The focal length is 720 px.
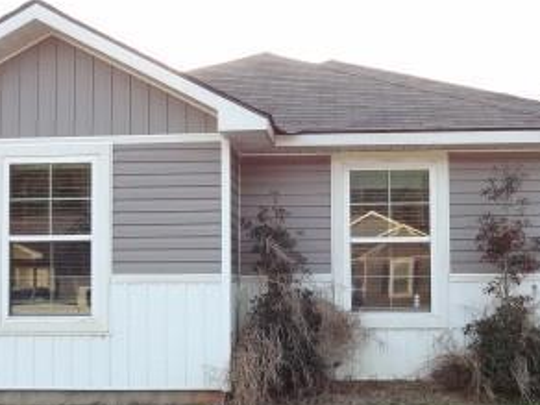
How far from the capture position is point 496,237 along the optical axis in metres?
7.75

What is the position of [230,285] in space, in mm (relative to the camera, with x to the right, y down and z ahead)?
(-408, 864, 7379)

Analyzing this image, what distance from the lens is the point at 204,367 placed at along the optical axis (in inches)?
285

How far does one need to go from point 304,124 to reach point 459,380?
326 centimetres

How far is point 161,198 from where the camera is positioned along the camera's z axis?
7436mm

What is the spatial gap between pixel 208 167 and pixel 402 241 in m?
2.42

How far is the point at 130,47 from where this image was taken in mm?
7200

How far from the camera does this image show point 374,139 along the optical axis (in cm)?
771

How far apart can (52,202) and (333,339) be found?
330 centimetres

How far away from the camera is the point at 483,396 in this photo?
7235 mm

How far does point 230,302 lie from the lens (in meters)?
7.34

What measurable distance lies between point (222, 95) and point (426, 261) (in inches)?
119

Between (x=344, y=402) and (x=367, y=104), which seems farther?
(x=367, y=104)

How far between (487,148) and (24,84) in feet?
16.5

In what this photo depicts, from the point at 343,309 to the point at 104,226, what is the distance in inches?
109

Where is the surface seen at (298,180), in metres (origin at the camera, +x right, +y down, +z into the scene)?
(0.33, -0.25, 8.31)

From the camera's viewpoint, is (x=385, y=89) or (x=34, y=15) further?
(x=385, y=89)

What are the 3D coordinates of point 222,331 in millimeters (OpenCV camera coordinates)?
(-479, 1325, 7261)

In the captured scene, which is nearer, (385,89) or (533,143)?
(533,143)

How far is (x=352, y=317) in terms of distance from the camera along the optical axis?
796 centimetres

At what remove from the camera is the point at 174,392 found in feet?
24.1
